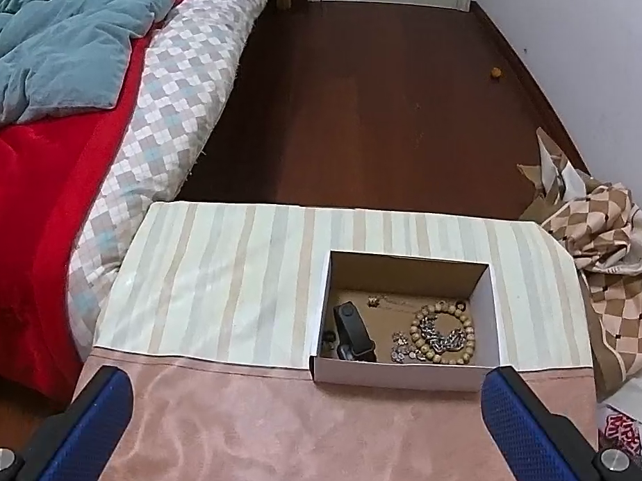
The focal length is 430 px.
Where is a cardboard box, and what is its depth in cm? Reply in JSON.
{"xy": [407, 282], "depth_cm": 46.7}
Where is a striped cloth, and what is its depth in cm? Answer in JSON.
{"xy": [222, 282], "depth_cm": 50.0}
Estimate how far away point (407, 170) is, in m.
1.262
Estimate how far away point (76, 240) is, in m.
0.493
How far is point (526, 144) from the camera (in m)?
1.351
